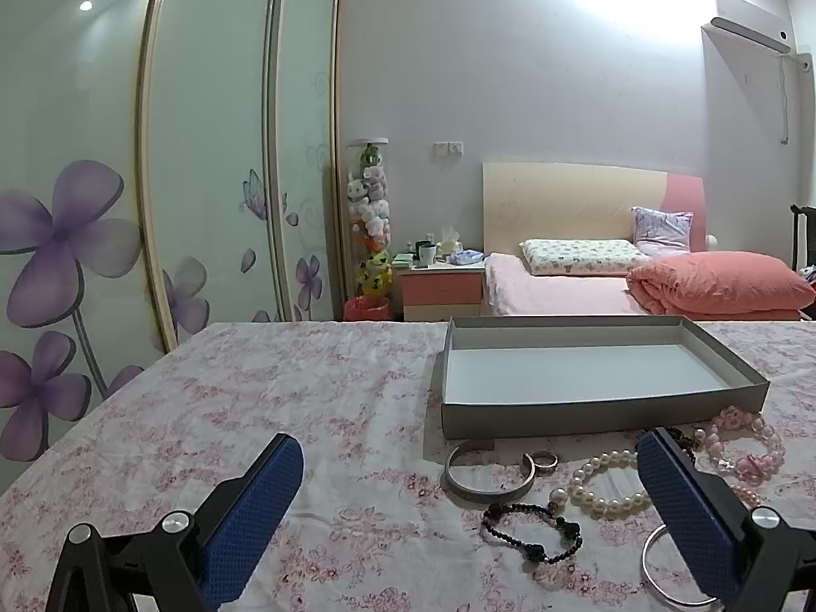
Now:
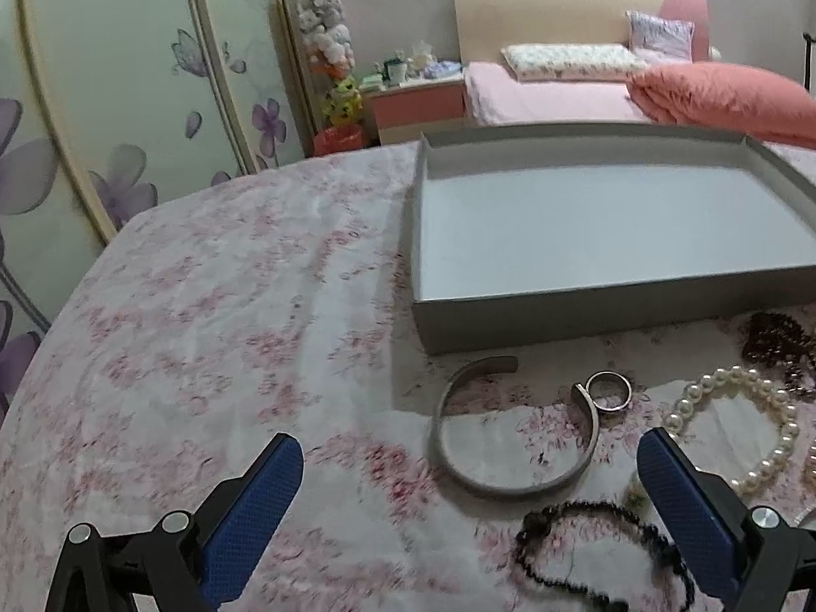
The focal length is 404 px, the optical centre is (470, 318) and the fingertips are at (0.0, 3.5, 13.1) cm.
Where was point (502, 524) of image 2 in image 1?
[477, 511]
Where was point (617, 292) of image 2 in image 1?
[561, 407]
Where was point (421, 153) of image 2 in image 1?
[449, 331]
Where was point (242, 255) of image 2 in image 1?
[321, 374]
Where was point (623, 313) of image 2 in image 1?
[562, 422]
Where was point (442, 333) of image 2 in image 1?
[454, 426]
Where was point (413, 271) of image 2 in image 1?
[439, 396]
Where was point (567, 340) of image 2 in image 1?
[524, 438]
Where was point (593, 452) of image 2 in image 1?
[532, 485]
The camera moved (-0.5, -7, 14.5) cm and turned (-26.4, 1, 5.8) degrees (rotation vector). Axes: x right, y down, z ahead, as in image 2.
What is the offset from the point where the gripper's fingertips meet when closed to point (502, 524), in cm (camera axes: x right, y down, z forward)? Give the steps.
Same point in image 1: (477, 511)
Lens distortion: significant, but it mostly cancels in the depth
With the camera's turn undone = (477, 511) rotated by (26.4, -1, -5.8) degrees = (478, 311)
Disparity in y = 311 - 524 = -213 px
Pixels from centre = 311 - 318 = -7 px
Depth = (focal length × move down - pixels from centre × move ahead) / disparity = (404 × (-7) - (-7) × 14.5) / (-213) = (-2828 - (-101.5)) / (-213) = -2726.5 / (-213) = 12.8 cm
Right of the camera ≈ 1.1 cm
Down from the camera ≈ 7.2 cm
From the fingertips = (right, down, depth) - fingertips = (1.1, 7.2, 12.8) - (0.0, 3.5, 13.1) = (1.1, 3.7, -0.3) cm
Between the fingers? no
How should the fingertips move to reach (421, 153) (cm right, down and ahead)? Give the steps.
Same point in image 1: (449, 331)
Lens distortion: too large to triangulate
Depth by eye ≈ 28.8 cm
Right of the camera ≈ -3.7 cm
Down from the camera ≈ -12.6 cm
From the fingertips = (right, down, depth) - fingertips = (-3.7, -12.6, 28.8) - (0.0, 3.5, 13.1) = (-3.7, -16.1, 15.7) cm
Between the fingers? no
